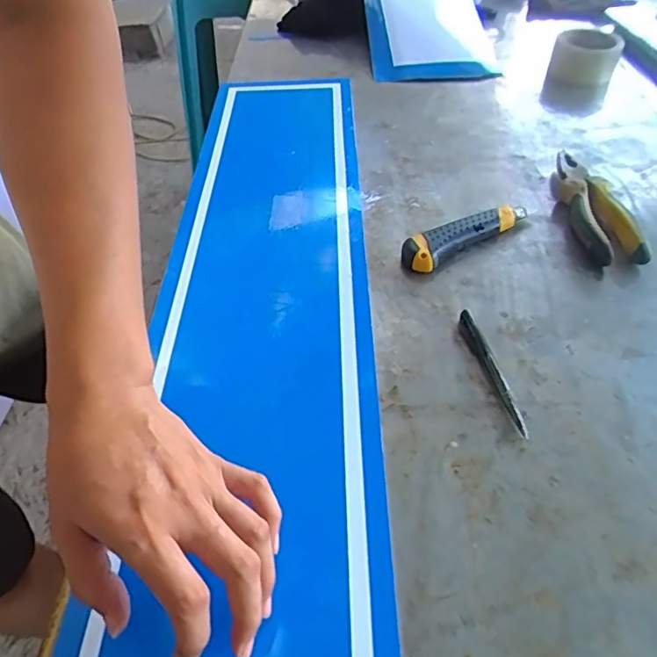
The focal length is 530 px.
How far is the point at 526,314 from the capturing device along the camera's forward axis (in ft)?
1.571

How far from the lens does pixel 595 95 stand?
73.7 centimetres

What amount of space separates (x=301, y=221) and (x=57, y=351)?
1.116 ft

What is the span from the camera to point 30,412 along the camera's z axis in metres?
1.314

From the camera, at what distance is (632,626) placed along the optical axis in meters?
0.311

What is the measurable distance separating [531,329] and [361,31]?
0.644 meters

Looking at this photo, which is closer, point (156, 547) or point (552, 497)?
point (156, 547)

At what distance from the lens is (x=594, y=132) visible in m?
0.731

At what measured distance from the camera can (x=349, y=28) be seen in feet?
2.887

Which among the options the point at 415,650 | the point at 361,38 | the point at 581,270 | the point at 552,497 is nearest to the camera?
the point at 415,650

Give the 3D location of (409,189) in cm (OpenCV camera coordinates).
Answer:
(9.4, -16.1, 60.9)

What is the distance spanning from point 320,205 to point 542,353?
0.289m

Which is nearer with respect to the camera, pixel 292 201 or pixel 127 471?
pixel 127 471

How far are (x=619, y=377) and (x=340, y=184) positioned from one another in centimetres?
36.0

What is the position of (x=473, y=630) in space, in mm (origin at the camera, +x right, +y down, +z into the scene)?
(86, 179, 313)

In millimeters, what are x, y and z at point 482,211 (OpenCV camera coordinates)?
(163, -124, 559)

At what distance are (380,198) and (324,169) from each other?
94mm

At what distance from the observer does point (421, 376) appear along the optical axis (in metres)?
0.440

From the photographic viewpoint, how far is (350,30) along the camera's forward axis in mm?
880

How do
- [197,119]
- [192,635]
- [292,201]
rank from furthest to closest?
[197,119] → [292,201] → [192,635]

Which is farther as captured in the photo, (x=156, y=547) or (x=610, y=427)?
(x=610, y=427)

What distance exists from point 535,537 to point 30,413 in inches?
51.40

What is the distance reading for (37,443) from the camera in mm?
1284
